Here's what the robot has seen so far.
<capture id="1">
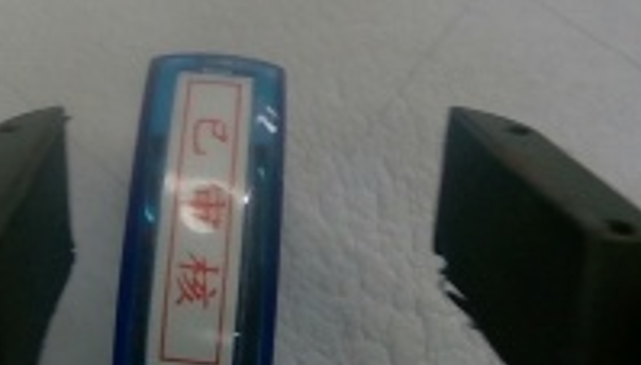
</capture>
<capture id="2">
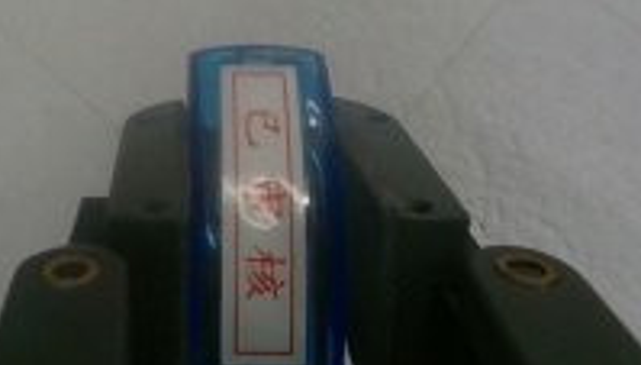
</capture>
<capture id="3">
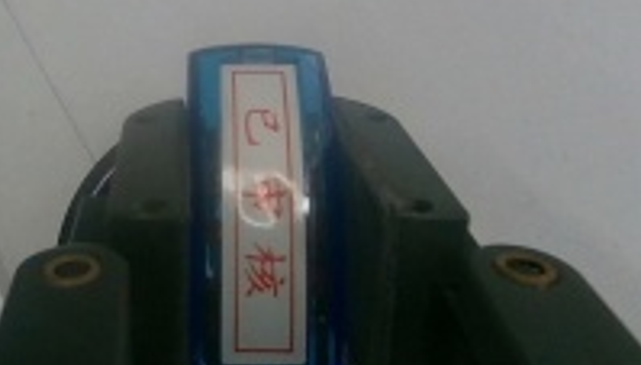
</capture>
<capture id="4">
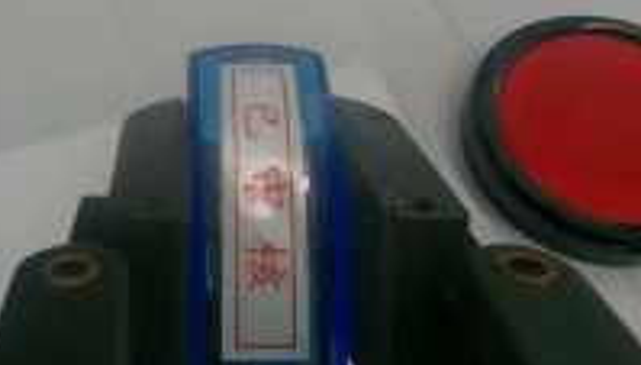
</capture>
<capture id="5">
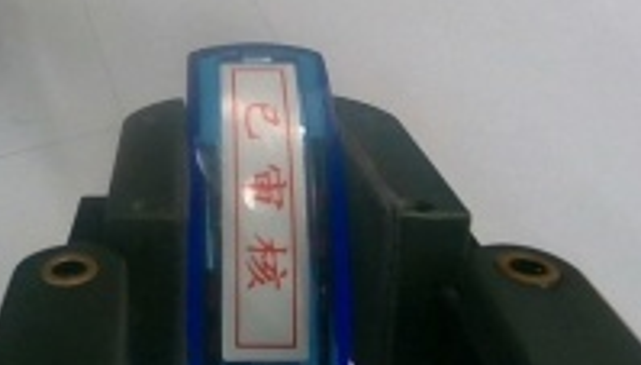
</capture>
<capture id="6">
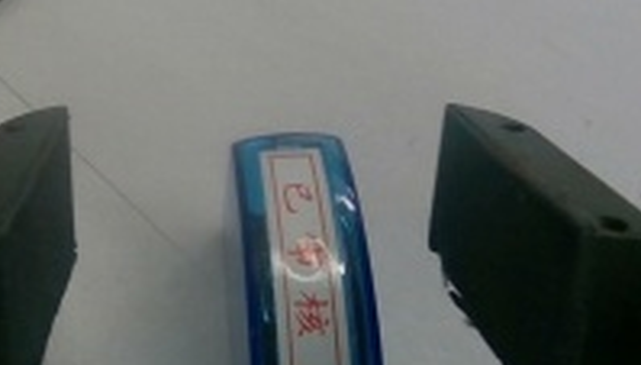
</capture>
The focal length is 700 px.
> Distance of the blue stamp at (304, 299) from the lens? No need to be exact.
107 millimetres
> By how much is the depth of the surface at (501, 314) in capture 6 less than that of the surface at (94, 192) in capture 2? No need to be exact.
53 millimetres
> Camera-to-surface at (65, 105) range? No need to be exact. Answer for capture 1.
145 millimetres
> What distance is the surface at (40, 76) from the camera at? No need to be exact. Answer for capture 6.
178 millimetres
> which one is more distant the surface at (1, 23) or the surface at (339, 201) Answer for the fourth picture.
the surface at (1, 23)
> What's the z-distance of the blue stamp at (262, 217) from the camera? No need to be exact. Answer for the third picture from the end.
86 millimetres
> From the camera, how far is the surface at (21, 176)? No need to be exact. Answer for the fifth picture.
305 millimetres
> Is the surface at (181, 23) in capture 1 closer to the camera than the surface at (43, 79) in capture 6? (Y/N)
Y
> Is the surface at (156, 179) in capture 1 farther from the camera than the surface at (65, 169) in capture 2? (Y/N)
N
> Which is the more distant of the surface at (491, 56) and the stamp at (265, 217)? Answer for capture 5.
the surface at (491, 56)
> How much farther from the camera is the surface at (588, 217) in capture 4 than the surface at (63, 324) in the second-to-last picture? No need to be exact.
125 millimetres
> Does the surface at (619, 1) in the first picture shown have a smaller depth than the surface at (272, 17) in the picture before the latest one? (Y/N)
Y
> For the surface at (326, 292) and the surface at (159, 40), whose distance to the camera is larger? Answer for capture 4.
the surface at (159, 40)
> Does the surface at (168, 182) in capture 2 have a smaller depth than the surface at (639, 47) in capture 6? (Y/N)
Y
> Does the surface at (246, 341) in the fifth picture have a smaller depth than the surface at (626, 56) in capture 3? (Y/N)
Y
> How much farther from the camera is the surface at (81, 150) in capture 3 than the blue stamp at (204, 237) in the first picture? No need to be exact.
76 millimetres
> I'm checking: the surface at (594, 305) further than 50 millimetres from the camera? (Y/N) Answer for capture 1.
Y
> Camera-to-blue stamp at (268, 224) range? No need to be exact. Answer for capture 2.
83 millimetres
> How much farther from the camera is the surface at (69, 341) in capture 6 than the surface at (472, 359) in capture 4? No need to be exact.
77 millimetres
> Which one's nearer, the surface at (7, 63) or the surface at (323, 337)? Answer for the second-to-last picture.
the surface at (323, 337)
